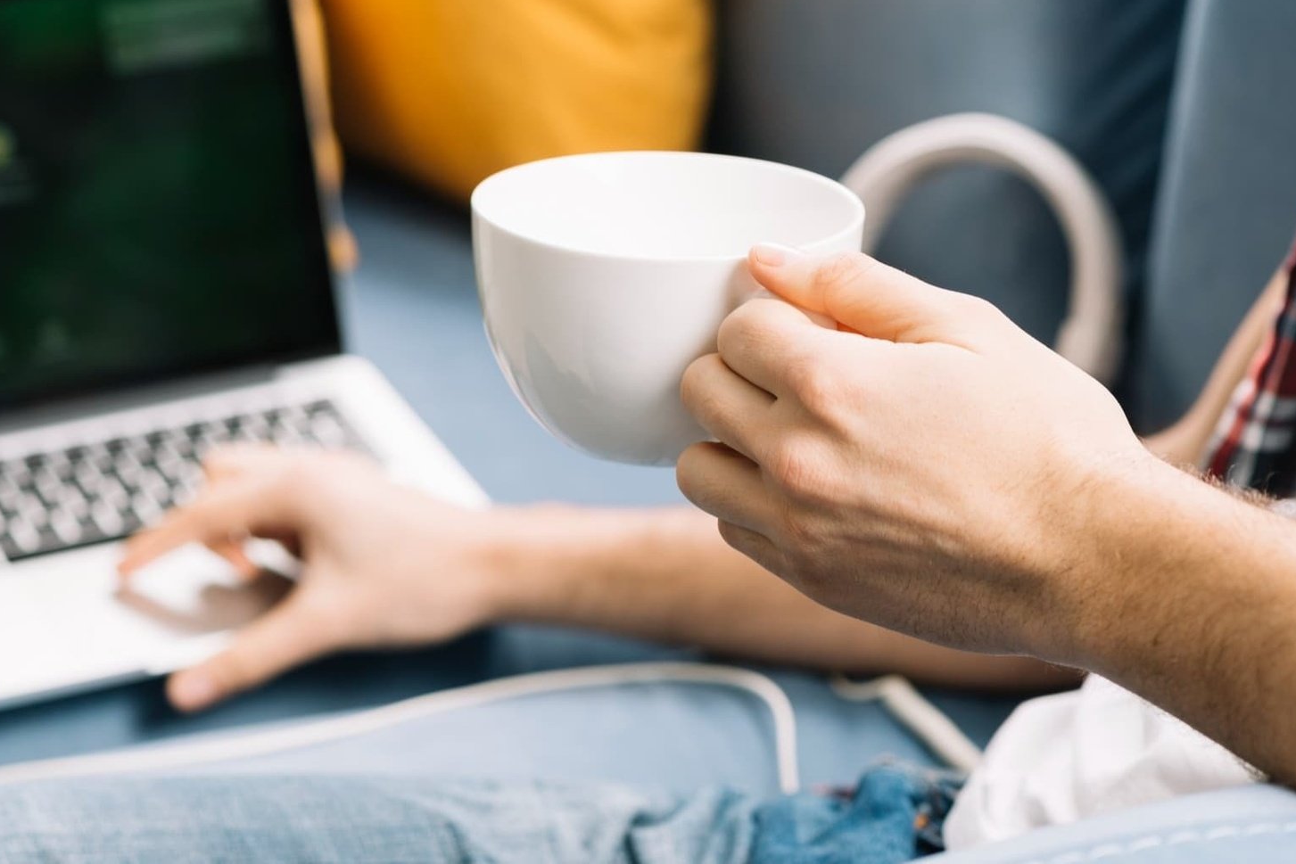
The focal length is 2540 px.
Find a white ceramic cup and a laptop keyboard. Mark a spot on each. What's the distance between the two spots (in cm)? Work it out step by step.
White ceramic cup: pixel (632, 280), depth ≈ 69.7 cm
Laptop keyboard: pixel (27, 502), depth ≈ 108.4 cm
Difference across the image ≈ 24.6 cm
Depth difference = 108.4 - 69.7 = 38.7 cm
Distance = √(difference across the image² + depth difference²) = √(24.6² + 38.7²) = 45.9 cm
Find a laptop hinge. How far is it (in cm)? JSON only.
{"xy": [32, 419], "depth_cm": 115.2}
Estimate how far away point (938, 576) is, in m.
0.72
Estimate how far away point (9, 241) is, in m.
1.15
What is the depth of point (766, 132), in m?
1.29
